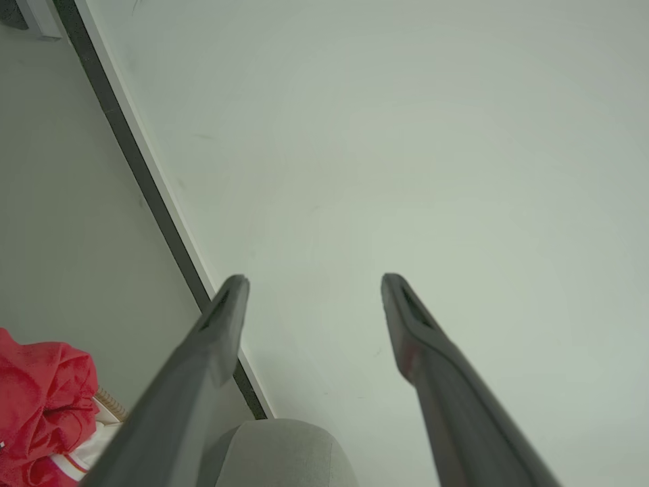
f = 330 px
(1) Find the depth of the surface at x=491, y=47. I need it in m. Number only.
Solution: 0.595
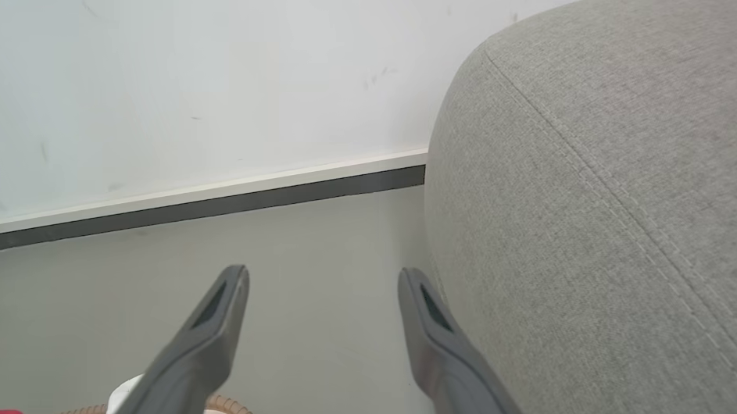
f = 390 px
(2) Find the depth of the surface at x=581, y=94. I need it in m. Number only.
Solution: 0.225
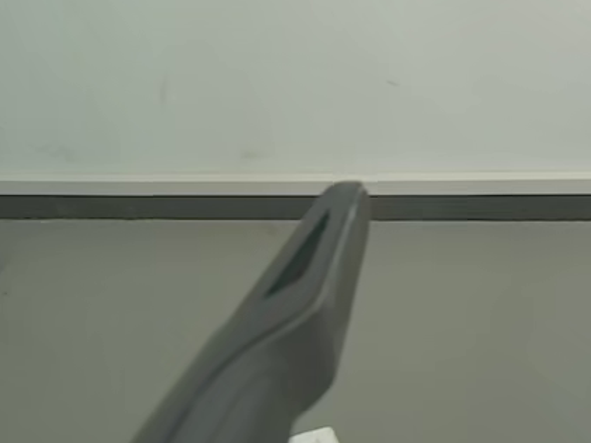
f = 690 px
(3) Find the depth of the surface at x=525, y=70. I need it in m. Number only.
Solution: 0.698
